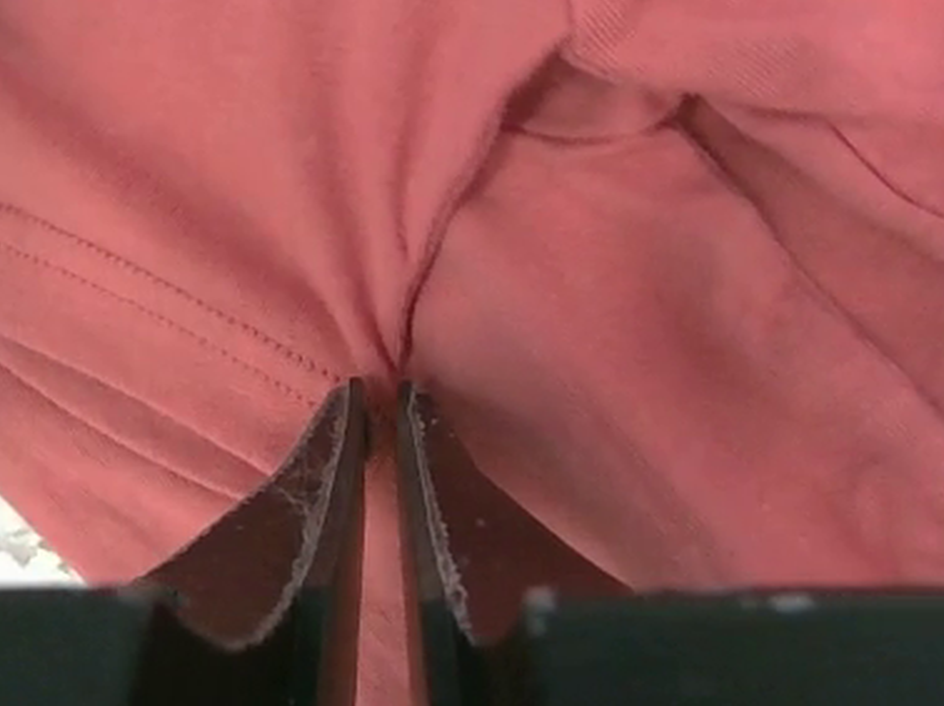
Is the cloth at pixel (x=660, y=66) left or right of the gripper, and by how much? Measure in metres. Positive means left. -0.036
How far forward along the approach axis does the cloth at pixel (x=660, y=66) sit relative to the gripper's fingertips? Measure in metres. 0.019
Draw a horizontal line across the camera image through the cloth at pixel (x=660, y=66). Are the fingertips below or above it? below
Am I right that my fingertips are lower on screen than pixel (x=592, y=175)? yes
